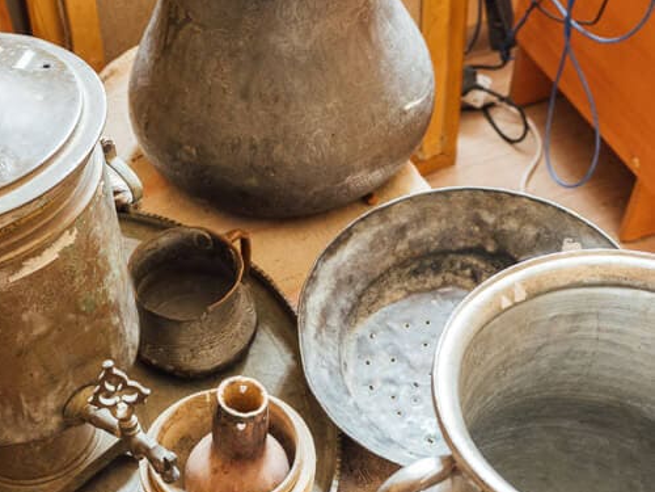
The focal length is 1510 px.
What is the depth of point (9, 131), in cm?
101.1
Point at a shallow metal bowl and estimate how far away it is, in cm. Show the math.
Pixel: (411, 303)
Opposite edges: (322, 406), (511, 190)
Size in the image = √((511 - 322)² + (406 - 190)²) = 287 px
Actual size ≈ 24.6 cm
Depth = focal length · actual size / size in the image = 1510 · 24.6 / 287 = 129.4 cm
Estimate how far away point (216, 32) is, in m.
1.243
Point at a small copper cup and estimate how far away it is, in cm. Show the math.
Pixel: (194, 299)
Opposite edges: (193, 377), (194, 227)
Size in the image = √((194 - 193)² + (377 - 227)²) = 150 px
Actual size ≈ 12.7 cm
Depth = focal length · actual size / size in the image = 1510 · 12.7 / 150 = 127.8 cm
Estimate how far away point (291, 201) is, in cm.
132.1
